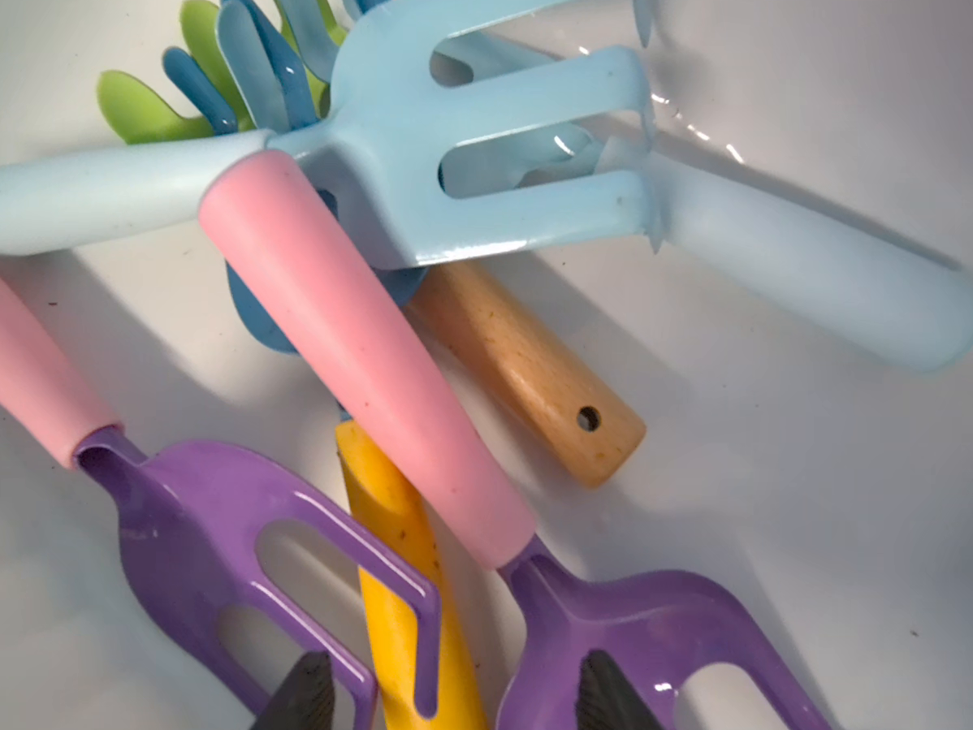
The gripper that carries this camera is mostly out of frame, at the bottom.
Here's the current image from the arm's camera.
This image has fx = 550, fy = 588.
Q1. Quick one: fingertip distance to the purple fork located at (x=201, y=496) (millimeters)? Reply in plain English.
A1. 79 millimeters away.

